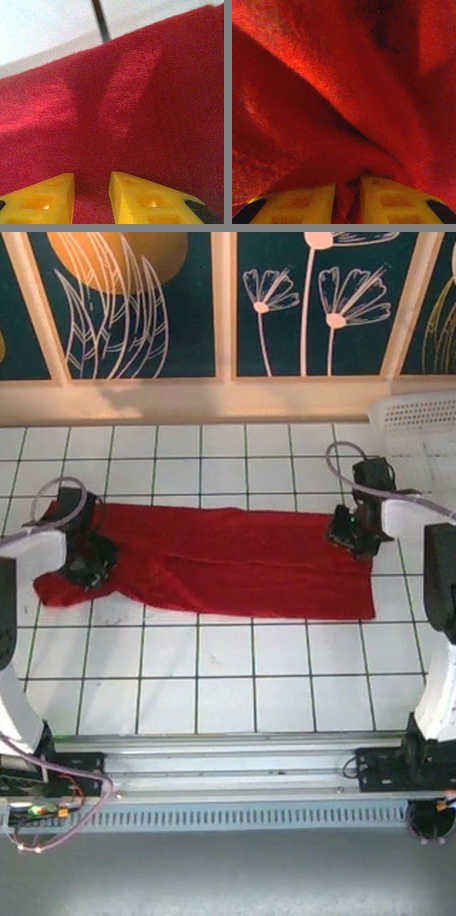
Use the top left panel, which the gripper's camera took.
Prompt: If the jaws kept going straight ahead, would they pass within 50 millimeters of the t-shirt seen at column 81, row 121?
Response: Yes.

